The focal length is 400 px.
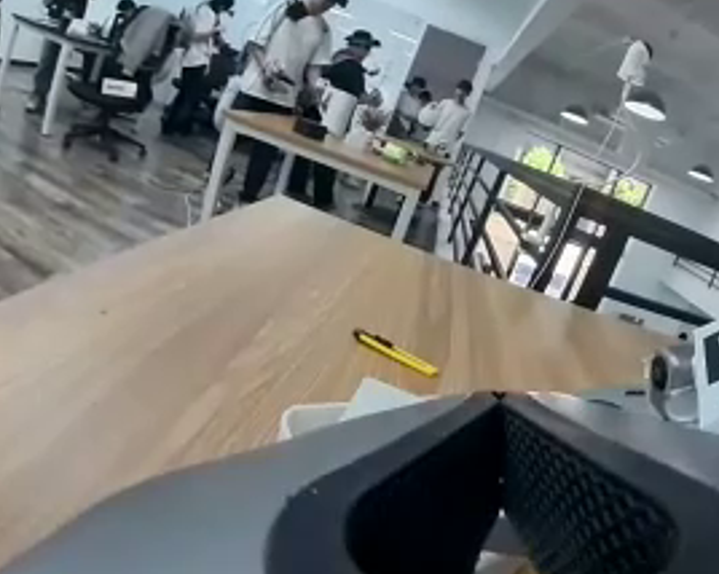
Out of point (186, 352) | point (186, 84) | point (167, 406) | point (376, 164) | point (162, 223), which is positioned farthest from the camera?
point (186, 84)

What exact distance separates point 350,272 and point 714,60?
18.075ft

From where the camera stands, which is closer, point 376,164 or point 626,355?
point 626,355

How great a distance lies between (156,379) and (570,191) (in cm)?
91.9

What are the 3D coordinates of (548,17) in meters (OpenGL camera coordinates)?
(1.279, 1.978, -2.312)

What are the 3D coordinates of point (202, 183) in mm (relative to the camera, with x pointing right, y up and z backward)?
(-1281, 775, -3300)

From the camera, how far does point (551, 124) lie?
5093 mm

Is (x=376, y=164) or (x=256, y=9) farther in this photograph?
(x=256, y=9)

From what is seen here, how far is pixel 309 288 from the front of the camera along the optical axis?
0.601 meters

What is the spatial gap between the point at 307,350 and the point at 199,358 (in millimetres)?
114

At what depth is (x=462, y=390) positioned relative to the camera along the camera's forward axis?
469mm

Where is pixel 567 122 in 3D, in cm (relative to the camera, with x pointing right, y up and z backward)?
(292.6, 237.5, -499.4)

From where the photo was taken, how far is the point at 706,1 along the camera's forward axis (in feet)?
7.571

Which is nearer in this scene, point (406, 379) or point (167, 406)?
point (167, 406)

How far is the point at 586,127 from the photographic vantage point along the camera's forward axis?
4.895m

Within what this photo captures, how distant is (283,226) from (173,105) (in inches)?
166.74

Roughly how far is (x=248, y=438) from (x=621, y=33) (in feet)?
19.320

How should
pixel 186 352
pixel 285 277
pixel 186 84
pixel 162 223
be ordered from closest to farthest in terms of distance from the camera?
pixel 186 352
pixel 285 277
pixel 162 223
pixel 186 84

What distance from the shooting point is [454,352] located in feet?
1.801

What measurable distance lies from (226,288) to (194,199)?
2723 millimetres

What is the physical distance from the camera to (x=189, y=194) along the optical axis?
3.011 meters

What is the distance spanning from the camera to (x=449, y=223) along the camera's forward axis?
402.2cm

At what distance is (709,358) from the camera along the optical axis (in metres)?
0.146
